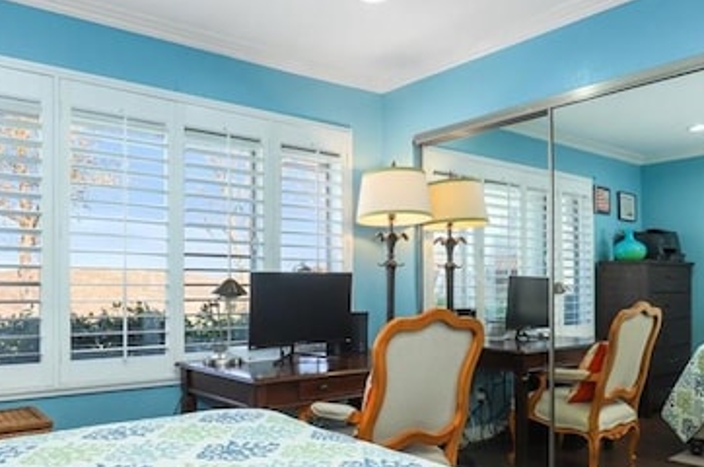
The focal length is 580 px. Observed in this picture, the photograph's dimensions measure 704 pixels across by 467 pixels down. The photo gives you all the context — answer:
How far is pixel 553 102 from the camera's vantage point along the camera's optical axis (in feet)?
10.7

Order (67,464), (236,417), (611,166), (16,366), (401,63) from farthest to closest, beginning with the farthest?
(401,63) → (611,166) → (16,366) → (236,417) → (67,464)

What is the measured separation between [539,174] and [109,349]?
8.01 feet

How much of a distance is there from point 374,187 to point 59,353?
1908mm

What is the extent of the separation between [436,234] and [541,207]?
30.5 inches

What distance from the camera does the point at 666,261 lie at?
2.99 m

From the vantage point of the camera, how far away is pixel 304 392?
109 inches

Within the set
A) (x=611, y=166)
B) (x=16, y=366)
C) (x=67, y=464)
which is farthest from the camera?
(x=611, y=166)

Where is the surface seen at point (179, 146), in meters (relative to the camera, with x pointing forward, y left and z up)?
(3.11, 0.94, 0.47)

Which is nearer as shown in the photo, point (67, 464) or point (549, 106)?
point (67, 464)

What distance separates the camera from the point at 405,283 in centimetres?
403

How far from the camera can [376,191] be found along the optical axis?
3396mm

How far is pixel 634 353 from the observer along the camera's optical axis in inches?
118

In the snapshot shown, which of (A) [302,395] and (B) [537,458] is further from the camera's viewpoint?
(B) [537,458]

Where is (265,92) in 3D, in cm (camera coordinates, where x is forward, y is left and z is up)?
(358, 54, 85)

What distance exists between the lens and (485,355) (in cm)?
350

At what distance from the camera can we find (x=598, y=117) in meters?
3.16

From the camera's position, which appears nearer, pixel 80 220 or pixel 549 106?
pixel 80 220

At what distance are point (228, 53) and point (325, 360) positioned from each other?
6.06 feet

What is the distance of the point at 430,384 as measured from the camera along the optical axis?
2.40m

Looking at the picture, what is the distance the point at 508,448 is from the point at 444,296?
0.97 m

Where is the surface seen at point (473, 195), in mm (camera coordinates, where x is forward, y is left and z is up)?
(3637, -695, 211)

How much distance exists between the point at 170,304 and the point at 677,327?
244 centimetres
